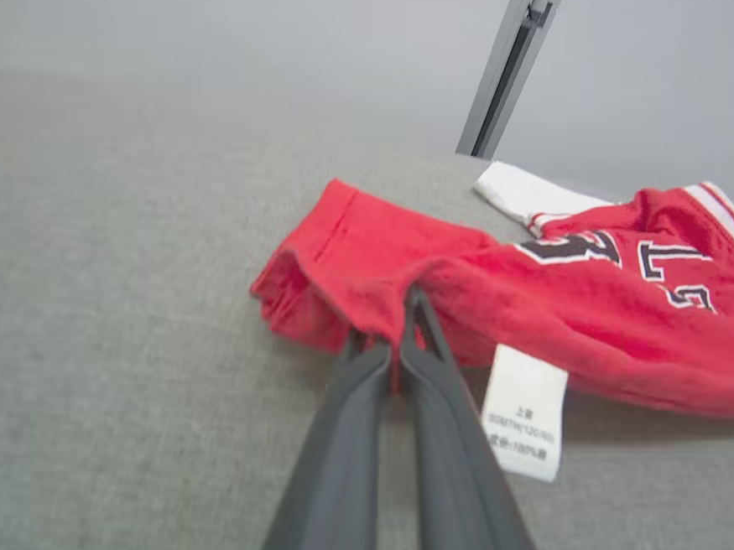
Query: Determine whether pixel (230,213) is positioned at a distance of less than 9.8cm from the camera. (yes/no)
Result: no
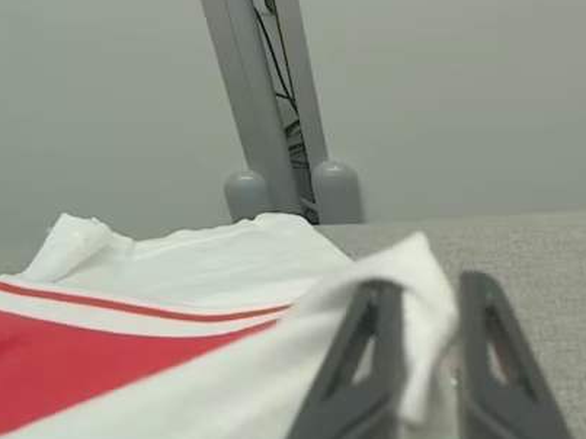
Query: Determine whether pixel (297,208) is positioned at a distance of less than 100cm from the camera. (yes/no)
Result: yes
